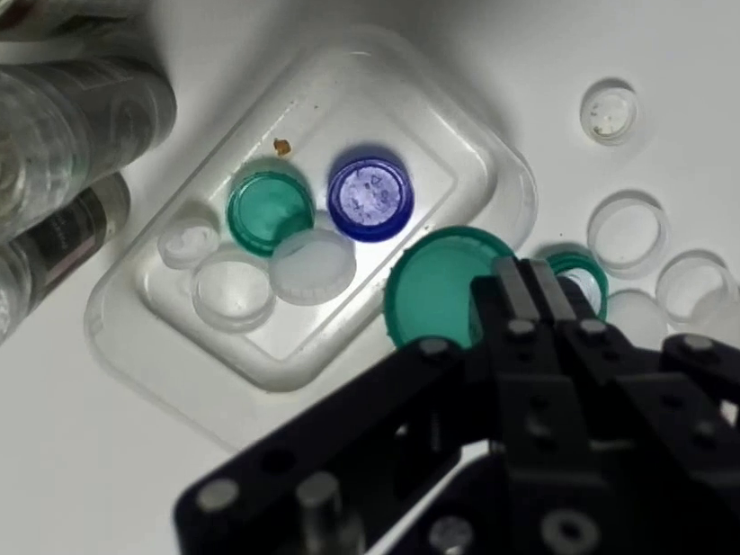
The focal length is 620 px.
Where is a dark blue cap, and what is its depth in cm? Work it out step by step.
Position in the image: (372, 193)
Edge pixels: (328, 199), (413, 199)
Size in pixels = 413 - 328 = 85 px
True size ~ 3.9 cm
Distance = focal length * true size / size in pixels = 620 * 3.9 / 85 = 28.4 cm
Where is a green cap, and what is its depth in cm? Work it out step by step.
Position in the image: (268, 205)
Edge pixels: (231, 234), (304, 185)
Size in pixels = sqrt((304 - 231)**2 + (234 - 185)**2) = 88 px
True size ~ 4.0 cm
Distance = focal length * true size / size in pixels = 620 * 4.0 / 88 = 28.2 cm
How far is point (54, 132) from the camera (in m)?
0.162
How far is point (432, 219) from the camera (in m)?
0.302
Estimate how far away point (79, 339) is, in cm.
30.2
